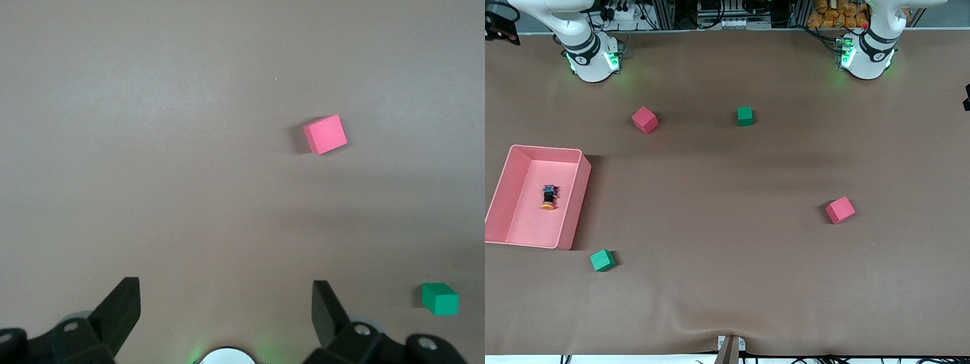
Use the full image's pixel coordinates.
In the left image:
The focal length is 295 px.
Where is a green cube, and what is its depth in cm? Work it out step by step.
Pixel: (441, 298)
Opposite edges: (440, 283), (440, 316)
Span in pixels = 316 - 283 = 33 px
Real span ≈ 7.1 cm
Distance = focal length × real span / span in pixels = 295 × 7.1 / 33 = 63.5 cm
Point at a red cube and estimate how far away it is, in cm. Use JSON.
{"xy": [325, 134], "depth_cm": 56.0}
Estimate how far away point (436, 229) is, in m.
0.66
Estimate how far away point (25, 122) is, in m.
0.62
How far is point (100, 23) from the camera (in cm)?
58.0
